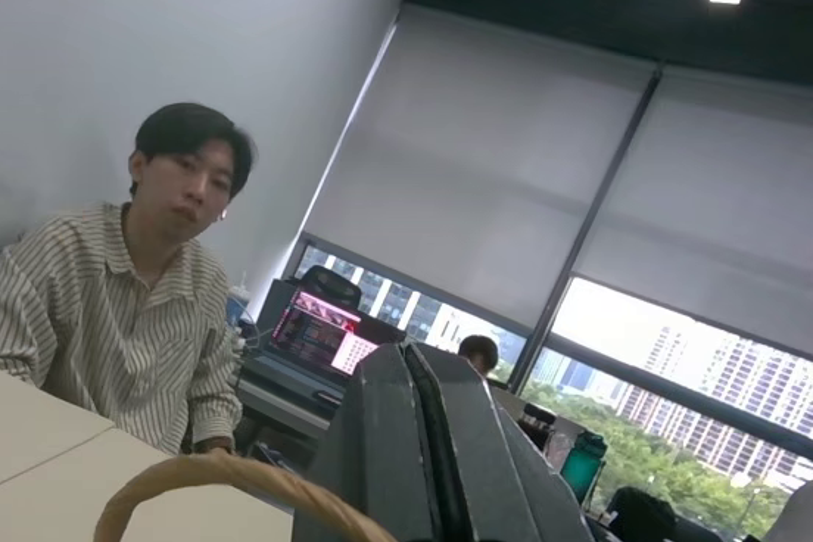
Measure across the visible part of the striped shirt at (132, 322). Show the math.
Physical size: about 46.6 cm
Edges: (1, 256), (230, 371)
Size in the image = sqrt((230 - 1)^2 + (371 - 256)^2) = 256 px
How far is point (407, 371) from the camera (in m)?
0.083
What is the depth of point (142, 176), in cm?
95.1
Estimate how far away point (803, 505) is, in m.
0.293
